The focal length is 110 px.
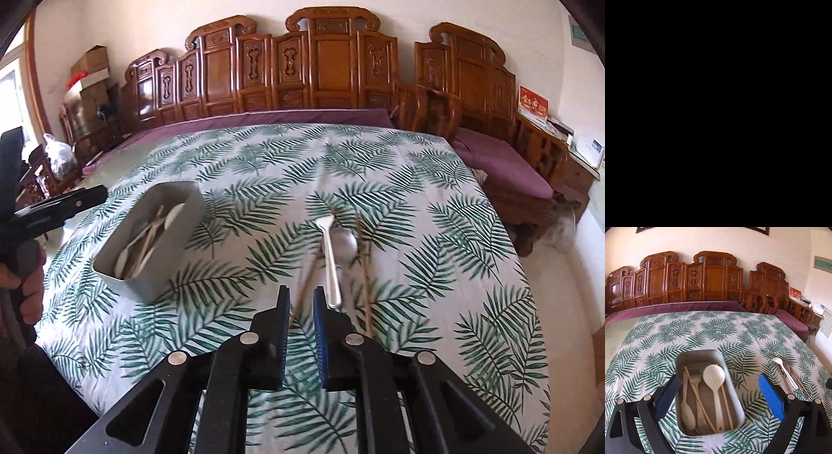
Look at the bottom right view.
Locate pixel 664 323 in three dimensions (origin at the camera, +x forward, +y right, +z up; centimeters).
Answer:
(49.7, -27.2, 8.9)

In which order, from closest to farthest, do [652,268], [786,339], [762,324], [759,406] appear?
[759,406] → [786,339] → [762,324] → [652,268]

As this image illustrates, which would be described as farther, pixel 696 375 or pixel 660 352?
pixel 660 352

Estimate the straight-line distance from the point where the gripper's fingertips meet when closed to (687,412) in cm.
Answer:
13.3

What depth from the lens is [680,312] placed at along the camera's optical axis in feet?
2.01

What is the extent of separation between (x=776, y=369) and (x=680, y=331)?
41.5 centimetres

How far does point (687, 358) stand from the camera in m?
0.28

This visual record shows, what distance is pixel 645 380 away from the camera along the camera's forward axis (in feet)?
0.79

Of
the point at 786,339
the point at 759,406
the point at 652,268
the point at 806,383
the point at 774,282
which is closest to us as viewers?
the point at 759,406

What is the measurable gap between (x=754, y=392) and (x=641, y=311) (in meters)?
1.23

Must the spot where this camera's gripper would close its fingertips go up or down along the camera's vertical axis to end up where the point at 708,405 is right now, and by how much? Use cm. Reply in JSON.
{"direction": "down", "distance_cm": 10.7}

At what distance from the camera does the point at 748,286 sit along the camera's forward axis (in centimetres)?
125.9

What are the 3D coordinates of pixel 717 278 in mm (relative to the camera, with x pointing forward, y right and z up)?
(1126, -9, 737)

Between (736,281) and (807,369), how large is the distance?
1215mm

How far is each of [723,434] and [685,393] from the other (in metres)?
0.13

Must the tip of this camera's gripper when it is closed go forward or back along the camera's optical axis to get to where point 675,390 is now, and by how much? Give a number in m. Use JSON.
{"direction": "back", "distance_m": 0.029}

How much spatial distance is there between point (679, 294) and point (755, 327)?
98.9cm

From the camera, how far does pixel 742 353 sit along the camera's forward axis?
0.37 m

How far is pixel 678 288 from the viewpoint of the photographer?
42.84 inches

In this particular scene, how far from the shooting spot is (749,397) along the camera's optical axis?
9.37 inches

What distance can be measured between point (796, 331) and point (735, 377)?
1.03 meters

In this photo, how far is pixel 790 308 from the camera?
1.30 metres

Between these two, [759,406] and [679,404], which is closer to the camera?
[679,404]

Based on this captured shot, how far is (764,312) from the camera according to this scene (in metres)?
0.82

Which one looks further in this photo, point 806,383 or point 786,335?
point 786,335

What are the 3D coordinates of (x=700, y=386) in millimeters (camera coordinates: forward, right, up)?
(248, -45, -115)

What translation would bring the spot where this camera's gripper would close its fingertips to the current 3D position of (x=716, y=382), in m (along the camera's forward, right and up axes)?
(0.124, -0.007, -0.062)
